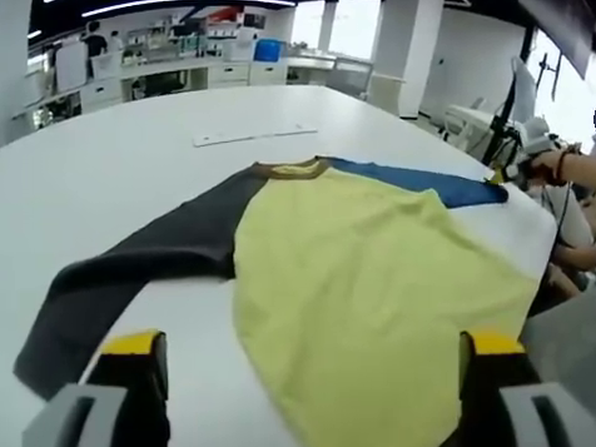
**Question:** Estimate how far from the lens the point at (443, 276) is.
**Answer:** ~282 millimeters

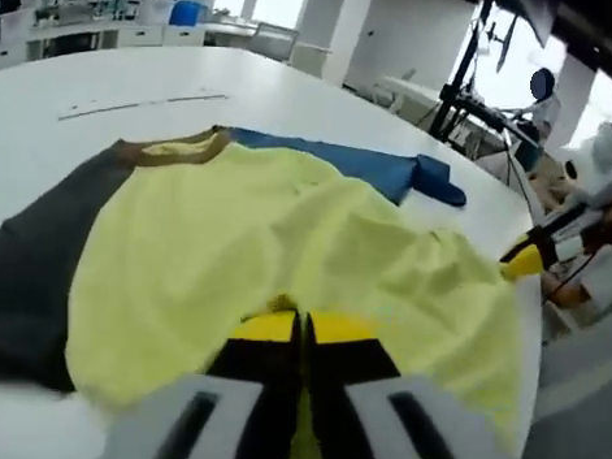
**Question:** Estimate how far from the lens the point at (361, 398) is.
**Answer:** ~63 millimeters

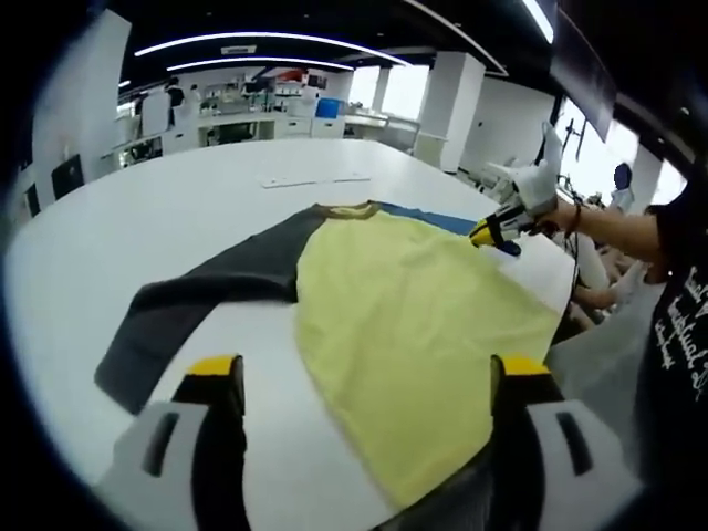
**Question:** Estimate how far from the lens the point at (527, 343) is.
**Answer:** ~249 millimeters

